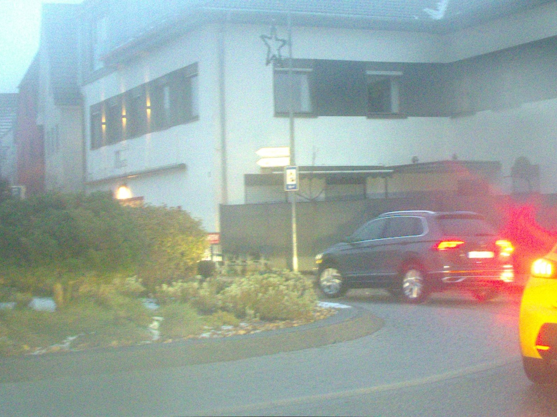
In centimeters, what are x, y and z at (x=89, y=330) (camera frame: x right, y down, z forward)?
(-174, 112, 1096)

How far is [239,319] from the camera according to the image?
12352 millimetres

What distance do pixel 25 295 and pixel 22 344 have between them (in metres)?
3.27

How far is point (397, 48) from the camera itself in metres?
36.6

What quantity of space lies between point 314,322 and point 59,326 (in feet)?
11.1

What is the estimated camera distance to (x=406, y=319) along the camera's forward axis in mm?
15371

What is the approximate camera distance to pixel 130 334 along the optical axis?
10823 millimetres

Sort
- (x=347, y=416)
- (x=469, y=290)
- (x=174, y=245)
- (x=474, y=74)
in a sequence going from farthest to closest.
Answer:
1. (x=474, y=74)
2. (x=469, y=290)
3. (x=174, y=245)
4. (x=347, y=416)

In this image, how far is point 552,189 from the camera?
32.7m

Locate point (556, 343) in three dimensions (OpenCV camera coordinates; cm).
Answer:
(198, 96, 853)

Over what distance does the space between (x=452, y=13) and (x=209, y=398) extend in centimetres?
2979

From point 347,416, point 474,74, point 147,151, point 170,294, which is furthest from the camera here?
point 147,151

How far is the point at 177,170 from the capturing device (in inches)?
1507

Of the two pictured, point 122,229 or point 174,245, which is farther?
point 174,245

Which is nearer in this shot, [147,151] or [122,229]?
[122,229]

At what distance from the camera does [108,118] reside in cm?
4654

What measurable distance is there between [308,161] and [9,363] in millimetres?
22164

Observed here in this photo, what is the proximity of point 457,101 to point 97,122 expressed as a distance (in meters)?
16.3

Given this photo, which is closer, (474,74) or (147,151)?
(474,74)

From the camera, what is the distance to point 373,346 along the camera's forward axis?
39.5 feet

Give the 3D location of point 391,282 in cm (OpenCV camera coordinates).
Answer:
(205, 134, 2177)

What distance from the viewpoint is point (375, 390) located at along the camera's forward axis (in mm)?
9064

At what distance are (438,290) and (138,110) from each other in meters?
23.4
